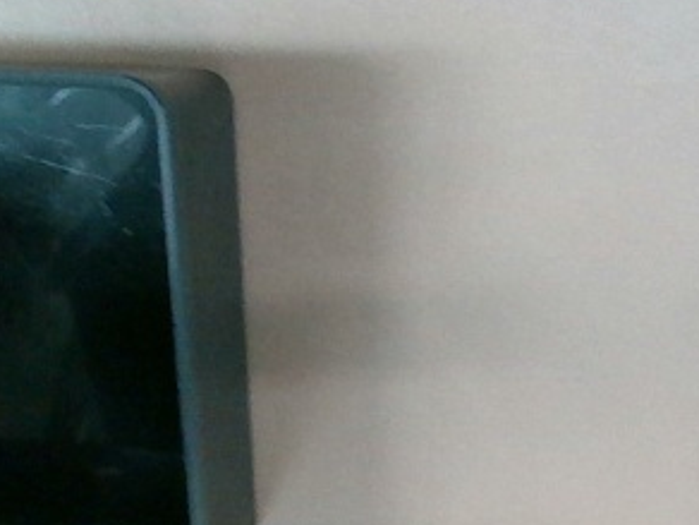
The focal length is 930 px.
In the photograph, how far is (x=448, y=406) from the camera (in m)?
0.410

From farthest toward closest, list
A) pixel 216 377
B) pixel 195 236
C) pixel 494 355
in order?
pixel 494 355, pixel 216 377, pixel 195 236

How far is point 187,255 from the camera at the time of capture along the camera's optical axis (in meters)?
0.309

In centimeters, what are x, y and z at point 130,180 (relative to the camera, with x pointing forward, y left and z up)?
(39.2, 8.7, 3.2)

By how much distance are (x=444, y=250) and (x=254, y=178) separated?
8.3cm

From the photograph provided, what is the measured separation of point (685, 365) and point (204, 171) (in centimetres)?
21.4

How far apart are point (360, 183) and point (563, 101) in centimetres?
8.8

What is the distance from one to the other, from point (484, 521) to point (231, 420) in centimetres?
13.5

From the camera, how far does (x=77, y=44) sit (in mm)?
388

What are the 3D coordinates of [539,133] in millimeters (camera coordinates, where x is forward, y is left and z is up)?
(367, -76, 51)

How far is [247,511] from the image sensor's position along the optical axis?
0.411 m

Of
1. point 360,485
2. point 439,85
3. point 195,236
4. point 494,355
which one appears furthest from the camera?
point 360,485

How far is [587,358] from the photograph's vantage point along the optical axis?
0.392 metres

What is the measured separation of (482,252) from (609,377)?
0.259 feet

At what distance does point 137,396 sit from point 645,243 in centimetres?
23.2

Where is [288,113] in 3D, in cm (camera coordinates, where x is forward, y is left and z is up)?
(38.3, 2.3, 5.8)

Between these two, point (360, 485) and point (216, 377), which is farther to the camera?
point (360, 485)

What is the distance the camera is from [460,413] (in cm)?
41.0

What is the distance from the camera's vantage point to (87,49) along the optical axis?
38.8cm

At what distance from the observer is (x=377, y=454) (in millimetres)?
423

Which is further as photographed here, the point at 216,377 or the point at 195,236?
the point at 216,377

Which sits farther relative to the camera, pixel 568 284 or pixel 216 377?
pixel 568 284

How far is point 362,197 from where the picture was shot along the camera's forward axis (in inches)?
15.26
